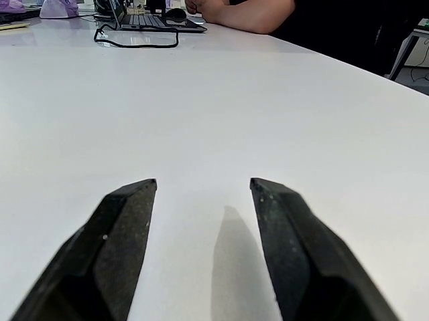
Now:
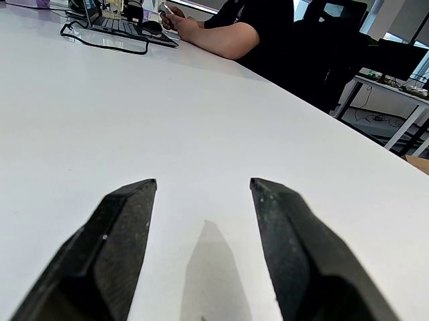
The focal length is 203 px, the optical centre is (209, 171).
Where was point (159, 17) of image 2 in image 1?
[182, 2]
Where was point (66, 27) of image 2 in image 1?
[98, 32]
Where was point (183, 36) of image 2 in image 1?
[208, 18]
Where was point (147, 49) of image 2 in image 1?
[177, 41]
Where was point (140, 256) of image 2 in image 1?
on the gripper
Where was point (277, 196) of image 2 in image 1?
on the gripper
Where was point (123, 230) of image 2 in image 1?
on the gripper
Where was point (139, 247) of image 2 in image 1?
on the gripper
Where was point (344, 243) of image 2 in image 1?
on the gripper
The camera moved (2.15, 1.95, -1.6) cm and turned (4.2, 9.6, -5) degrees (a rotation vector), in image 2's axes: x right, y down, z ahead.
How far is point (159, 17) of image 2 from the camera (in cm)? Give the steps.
In image 1: (182, 2)
Lens distortion: small
Without the rotation = (182, 2) rotated by (-4.2, -9.6, 5) degrees = (163, 18)
Shift in x = 163 − 159 = 4 px, too small to triangulate
Depth ≈ 78.4 cm
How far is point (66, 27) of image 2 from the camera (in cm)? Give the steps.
In image 1: (98, 32)
Lens distortion: small
Without the rotation = (98, 32) rotated by (-4.2, -9.6, 5) degrees = (70, 29)
Shift in x = 70 − 66 = 4 px, too small to triangulate
Depth ≈ 45.8 cm
